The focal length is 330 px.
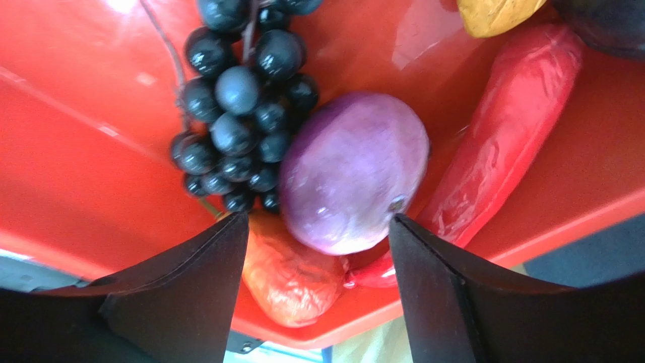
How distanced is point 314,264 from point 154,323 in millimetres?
105

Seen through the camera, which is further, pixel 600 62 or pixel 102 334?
pixel 600 62

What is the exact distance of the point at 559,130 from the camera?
0.14 meters

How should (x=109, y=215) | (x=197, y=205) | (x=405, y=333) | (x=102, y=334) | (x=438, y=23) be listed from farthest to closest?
(x=405, y=333) → (x=197, y=205) → (x=109, y=215) → (x=438, y=23) → (x=102, y=334)

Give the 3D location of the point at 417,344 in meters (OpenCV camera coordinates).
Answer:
(0.033, 0.054, 0.106)

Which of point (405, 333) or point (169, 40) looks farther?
point (405, 333)

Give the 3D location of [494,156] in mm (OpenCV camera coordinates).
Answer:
(72, -10, 131)

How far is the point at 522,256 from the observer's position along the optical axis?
0.14 m

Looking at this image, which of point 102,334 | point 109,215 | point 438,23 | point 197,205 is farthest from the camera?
point 197,205

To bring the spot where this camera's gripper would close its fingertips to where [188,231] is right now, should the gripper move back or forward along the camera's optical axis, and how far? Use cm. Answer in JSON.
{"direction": "forward", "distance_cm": 3.9}

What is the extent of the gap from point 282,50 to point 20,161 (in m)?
0.14

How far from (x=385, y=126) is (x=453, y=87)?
0.06 meters

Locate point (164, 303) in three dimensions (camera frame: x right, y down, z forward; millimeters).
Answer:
(-34, 27, 71)

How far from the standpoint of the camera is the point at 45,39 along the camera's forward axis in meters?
0.15

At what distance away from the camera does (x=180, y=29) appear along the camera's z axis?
0.483 ft

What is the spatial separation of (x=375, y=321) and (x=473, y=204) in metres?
0.09

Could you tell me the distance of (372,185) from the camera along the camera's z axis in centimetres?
13.2

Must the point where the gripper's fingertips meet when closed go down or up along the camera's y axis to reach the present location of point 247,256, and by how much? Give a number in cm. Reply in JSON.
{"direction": "down", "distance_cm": 2.3}

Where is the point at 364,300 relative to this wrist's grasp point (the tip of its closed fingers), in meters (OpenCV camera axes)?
(0.026, 0.050, 0.030)

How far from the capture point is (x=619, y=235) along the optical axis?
0.15 metres

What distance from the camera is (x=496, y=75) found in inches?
5.29

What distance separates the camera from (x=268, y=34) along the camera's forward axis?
11.9 centimetres

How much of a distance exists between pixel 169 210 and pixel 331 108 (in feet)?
0.38

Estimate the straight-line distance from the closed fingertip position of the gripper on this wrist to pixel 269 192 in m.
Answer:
0.03

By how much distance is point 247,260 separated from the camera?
0.562 ft

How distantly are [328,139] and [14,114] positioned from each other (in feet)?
0.52

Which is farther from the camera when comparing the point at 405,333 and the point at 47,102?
the point at 405,333
